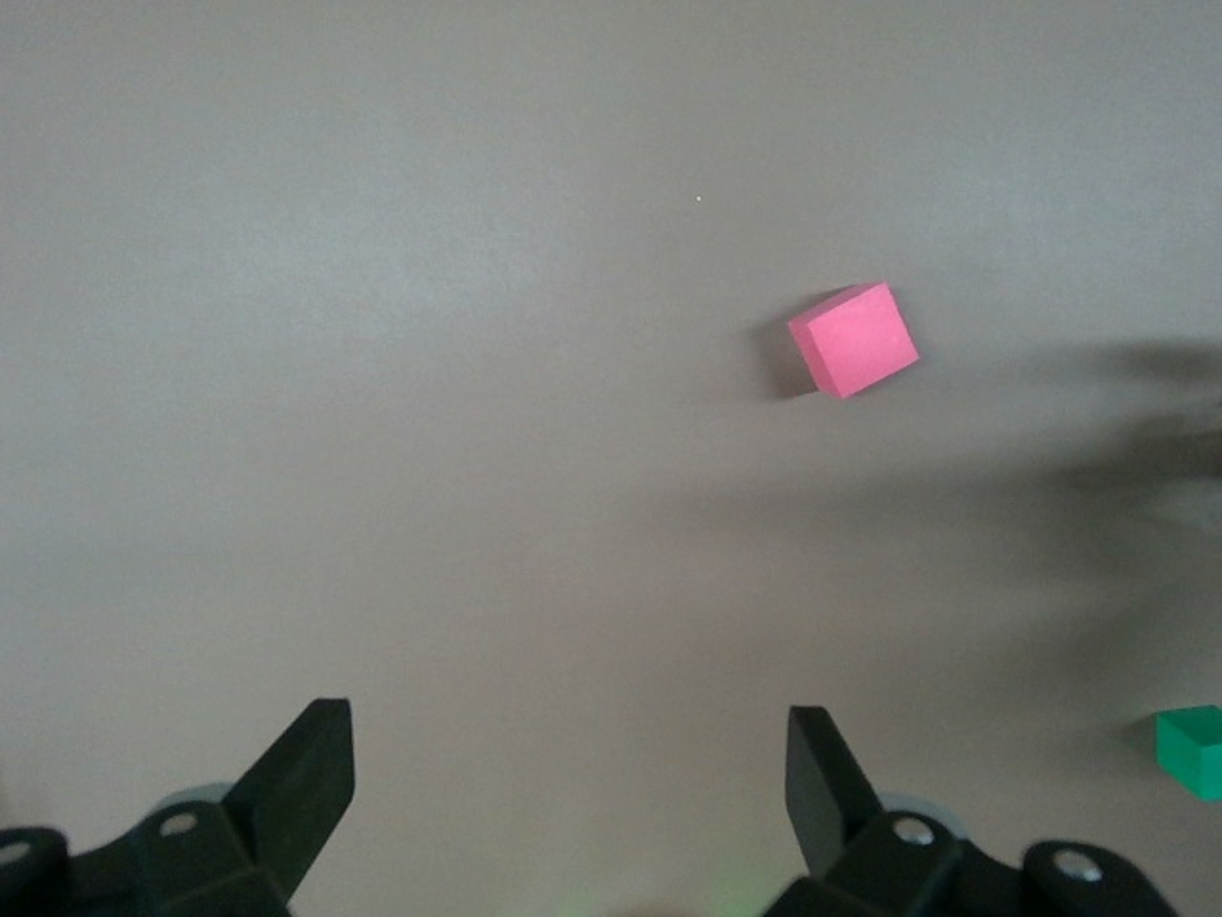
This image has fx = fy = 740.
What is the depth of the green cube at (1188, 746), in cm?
58.1
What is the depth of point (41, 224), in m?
0.552
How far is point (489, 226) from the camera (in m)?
0.550
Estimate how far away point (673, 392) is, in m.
0.574
